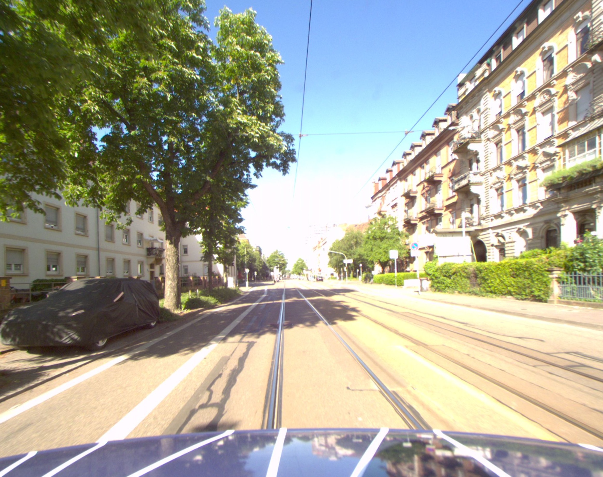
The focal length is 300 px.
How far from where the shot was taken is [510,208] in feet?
79.3

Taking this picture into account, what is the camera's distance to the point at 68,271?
776 inches

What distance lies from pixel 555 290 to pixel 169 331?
49.3 feet

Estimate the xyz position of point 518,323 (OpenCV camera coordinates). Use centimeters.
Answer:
(714, 285, 1011)

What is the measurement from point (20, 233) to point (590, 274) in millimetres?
27166

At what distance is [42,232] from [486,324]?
23.7 metres

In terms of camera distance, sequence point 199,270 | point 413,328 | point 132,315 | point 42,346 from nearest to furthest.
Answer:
point 42,346 < point 132,315 < point 413,328 < point 199,270

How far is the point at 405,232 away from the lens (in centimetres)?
3945

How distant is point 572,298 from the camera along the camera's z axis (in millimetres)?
12443

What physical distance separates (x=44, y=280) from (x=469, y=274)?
26.0 meters

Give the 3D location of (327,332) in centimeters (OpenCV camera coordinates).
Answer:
(70, 271, 834)

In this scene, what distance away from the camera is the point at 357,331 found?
330 inches

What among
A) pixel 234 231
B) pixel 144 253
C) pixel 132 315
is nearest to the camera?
pixel 132 315

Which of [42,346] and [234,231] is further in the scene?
[234,231]

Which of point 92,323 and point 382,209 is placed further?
point 382,209

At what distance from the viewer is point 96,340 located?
630 centimetres

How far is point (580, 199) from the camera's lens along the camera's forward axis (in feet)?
53.9

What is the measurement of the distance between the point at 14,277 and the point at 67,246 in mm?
4710

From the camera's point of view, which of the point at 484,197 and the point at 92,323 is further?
the point at 484,197

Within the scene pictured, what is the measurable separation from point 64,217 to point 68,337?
18.6m

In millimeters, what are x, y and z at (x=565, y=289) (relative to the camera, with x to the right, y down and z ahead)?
(10532, 2141, 12566)

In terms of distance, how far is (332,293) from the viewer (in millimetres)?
25796

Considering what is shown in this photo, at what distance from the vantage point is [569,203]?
669 inches
